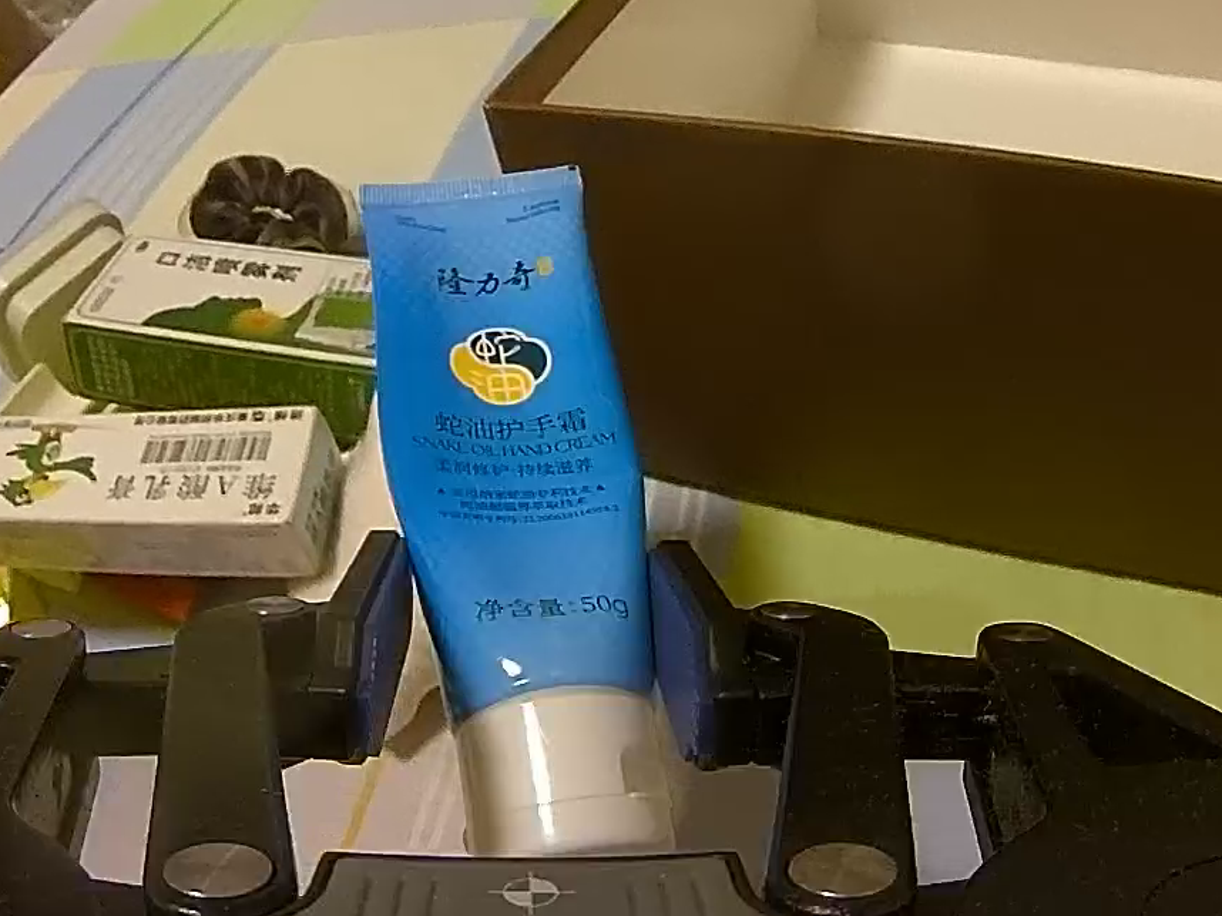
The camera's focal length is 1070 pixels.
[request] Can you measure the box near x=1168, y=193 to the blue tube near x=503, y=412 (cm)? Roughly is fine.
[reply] 12 cm
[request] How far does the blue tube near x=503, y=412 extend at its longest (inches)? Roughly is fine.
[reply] 3 in
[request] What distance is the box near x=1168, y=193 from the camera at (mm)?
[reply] 161 mm
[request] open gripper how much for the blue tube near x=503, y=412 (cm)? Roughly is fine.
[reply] 3 cm
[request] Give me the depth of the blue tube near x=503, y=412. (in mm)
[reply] 141 mm
